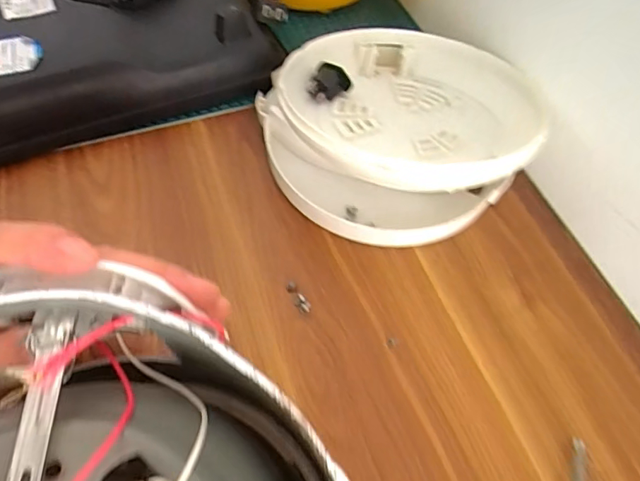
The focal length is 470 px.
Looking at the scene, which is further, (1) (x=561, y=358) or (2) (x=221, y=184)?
(2) (x=221, y=184)

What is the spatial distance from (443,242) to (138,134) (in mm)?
282

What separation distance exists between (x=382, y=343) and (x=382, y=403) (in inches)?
1.58

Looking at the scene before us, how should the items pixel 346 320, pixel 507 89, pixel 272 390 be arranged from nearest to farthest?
pixel 272 390
pixel 346 320
pixel 507 89

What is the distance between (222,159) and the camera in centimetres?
41.6

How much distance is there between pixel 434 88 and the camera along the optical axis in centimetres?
42.2

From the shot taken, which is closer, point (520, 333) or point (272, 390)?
point (272, 390)

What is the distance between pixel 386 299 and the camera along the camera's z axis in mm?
342

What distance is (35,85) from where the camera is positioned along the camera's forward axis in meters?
0.384

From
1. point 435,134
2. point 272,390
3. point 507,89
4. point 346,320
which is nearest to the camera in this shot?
point 272,390

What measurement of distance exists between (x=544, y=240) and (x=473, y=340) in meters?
0.111

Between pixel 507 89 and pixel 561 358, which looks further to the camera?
pixel 507 89

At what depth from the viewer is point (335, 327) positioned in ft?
1.084

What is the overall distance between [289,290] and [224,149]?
0.523 feet

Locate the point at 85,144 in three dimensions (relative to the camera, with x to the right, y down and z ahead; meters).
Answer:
(-0.205, -0.084, 0.406)

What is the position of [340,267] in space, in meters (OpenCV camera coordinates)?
(0.016, 0.020, 0.355)

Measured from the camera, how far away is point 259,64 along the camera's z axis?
429mm

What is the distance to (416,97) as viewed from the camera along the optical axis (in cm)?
40.9

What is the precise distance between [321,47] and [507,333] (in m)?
0.281

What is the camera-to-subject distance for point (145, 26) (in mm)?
417

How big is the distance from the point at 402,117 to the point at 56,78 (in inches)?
11.37

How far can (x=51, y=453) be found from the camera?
0.528 feet

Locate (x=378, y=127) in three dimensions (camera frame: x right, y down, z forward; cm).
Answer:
(4.7, -9.1, 37.5)
